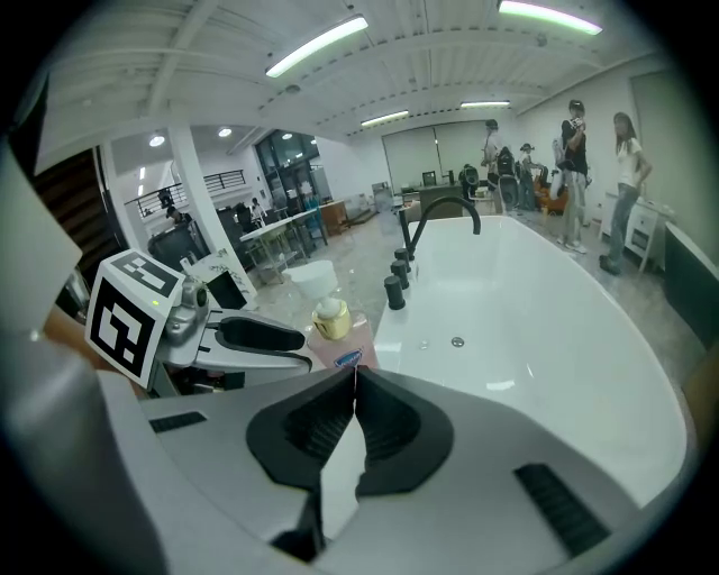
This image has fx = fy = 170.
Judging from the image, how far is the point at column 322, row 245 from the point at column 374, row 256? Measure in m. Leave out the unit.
1.607
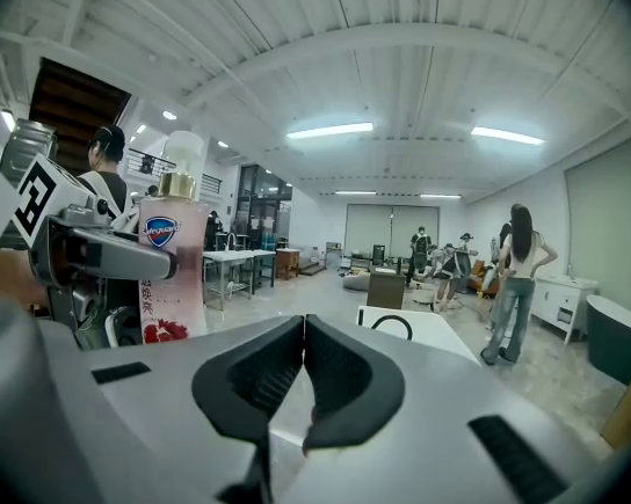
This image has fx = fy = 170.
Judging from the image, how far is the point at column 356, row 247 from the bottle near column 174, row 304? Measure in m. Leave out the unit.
5.475
